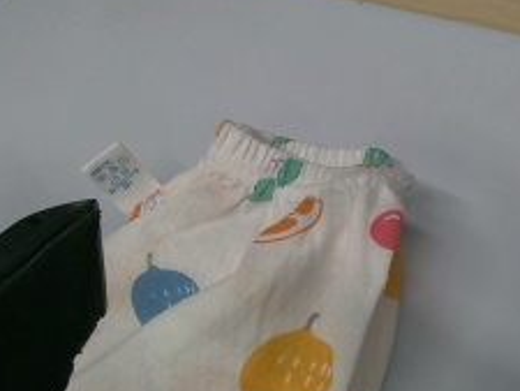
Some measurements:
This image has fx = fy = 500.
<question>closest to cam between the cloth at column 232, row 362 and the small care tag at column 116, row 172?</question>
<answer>The nearer one is the cloth.</answer>
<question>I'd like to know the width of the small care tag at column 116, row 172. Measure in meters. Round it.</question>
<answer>It measures about 0.03 meters.</answer>
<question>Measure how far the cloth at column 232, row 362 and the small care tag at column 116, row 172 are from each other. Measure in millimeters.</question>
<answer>Best guess: 100 millimeters.</answer>
